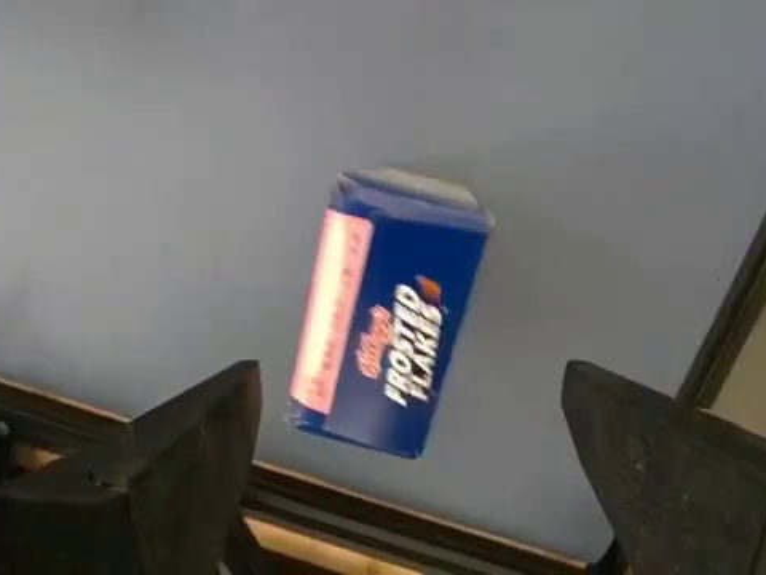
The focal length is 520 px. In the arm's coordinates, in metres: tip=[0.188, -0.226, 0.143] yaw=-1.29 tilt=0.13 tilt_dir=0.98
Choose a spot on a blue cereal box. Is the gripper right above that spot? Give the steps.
Blue cereal box: pixel (406, 224)
Where the gripper would land: (414, 339)
Offset right in the picture ~ -0.003 m
Offset up in the picture ~ 0.031 m
Picture right, in the arm's axes = (cos(yaw), sin(yaw)) = (cos(-1.29), sin(-1.29)) = (0.277, -0.961)
Picture up, in the arm's axes = (-sin(yaw), cos(yaw)) = (0.961, 0.277)
Move = offset right * picture right + offset up * picture up = -0.003 * (0.277, -0.961) + 0.031 * (0.961, 0.277) = (0.029, 0.011) m
Goal = tip + move = (0.188, -0.226) + (0.029, 0.011) = (0.217, -0.215) m
Length of the move = sqrt(0.029**2 + 0.011**2) = 0.031 m
Lined up (within 0.02 m)? 0.031 >= 0.02, so no
